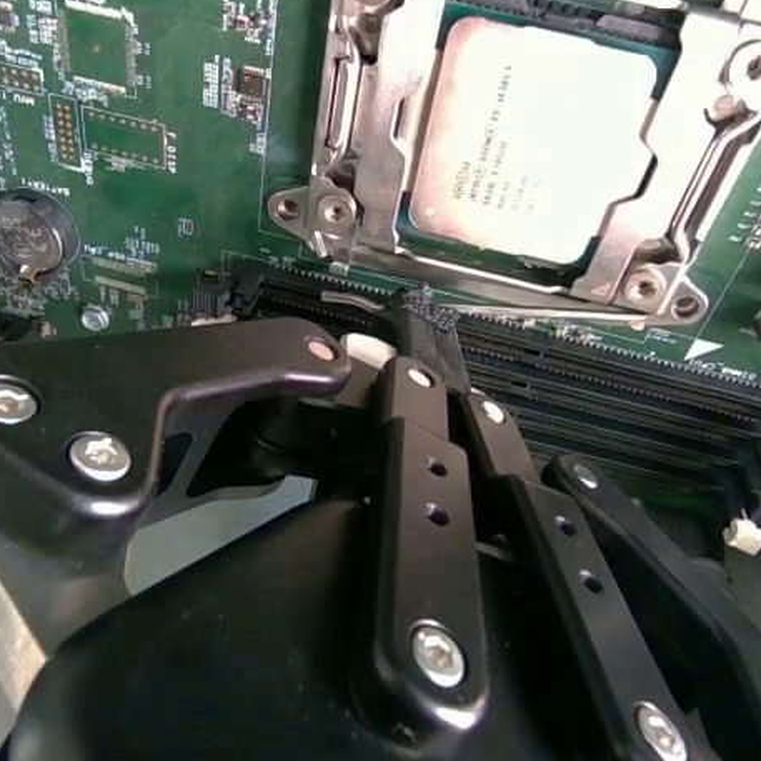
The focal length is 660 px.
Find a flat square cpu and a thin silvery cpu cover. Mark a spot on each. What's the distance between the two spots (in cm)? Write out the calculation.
Flat square cpu: at (548, 134), depth ≈ 12.6 cm
Thin silvery cpu cover: at (352, 125), depth ≈ 13.5 cm
Gap in the image plane ≈ 3.8 cm
Depth gap = 13.5 − 12.6 = 0.9 cm
Straight-line distance = √(gap in the image plane² + depth gap²) = √(3.8² + 0.9²) = 3.9 cm
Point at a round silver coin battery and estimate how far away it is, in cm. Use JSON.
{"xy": [24, 232], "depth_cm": 16.6}
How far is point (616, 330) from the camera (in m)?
0.16
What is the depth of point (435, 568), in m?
0.07
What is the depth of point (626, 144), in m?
0.12
